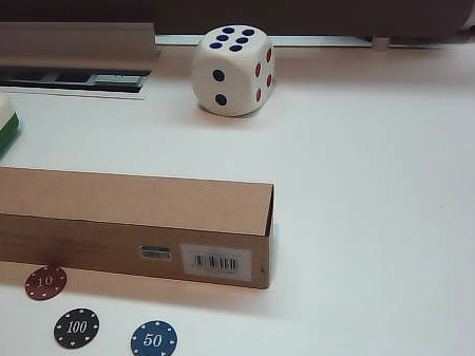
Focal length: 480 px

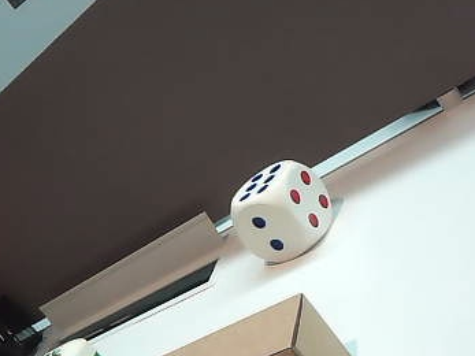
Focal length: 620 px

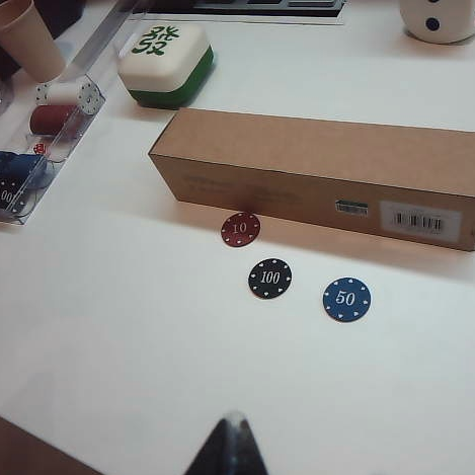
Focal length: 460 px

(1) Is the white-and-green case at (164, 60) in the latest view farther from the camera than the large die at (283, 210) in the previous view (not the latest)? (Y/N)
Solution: N
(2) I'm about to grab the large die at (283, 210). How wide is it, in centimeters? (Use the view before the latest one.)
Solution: 10.9 centimetres
